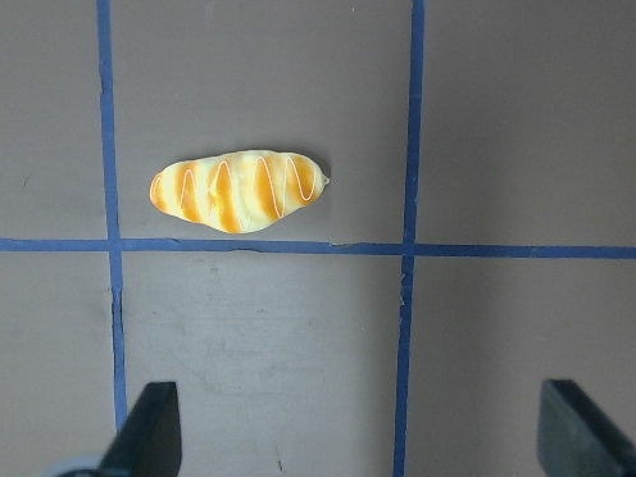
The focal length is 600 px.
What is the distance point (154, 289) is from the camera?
0.497 m

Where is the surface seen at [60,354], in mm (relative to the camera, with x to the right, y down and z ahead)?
(-219, 99, 510)

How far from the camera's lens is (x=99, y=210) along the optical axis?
1.599 feet

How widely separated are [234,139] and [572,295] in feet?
0.985

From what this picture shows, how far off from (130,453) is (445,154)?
0.401 meters

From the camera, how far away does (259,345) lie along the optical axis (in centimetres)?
50.3

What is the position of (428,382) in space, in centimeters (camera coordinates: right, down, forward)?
(9.3, 12.2, 50.4)

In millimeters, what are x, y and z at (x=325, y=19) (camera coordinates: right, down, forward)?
(5, -166, 457)

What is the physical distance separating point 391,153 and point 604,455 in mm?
377

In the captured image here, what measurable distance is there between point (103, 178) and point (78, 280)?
0.088 metres

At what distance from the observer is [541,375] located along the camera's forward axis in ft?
1.640

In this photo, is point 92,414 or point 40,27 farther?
point 92,414

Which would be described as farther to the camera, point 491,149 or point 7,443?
point 7,443

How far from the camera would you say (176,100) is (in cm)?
47.0

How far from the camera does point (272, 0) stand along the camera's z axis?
456mm

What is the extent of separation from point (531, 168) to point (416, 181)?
0.090 metres

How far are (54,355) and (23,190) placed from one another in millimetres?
142

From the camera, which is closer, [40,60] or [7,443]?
[40,60]

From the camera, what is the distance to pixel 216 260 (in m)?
0.492

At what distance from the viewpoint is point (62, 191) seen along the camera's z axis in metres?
0.486

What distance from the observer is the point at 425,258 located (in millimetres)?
486
